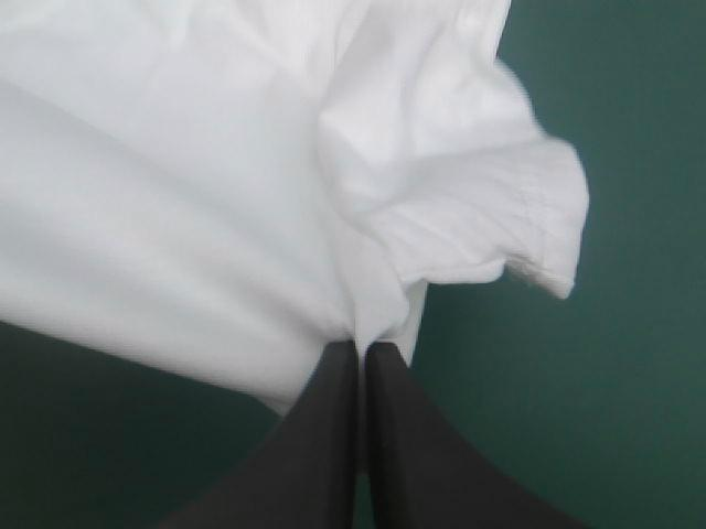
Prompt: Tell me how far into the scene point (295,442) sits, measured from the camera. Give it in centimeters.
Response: 8.0cm

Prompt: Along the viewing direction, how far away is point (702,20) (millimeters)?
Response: 266mm

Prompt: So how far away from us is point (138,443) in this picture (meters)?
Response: 0.292m

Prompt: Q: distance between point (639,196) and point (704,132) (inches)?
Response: 1.7in

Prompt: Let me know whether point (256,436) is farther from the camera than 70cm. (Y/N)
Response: N

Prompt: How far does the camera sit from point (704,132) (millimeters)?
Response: 265mm

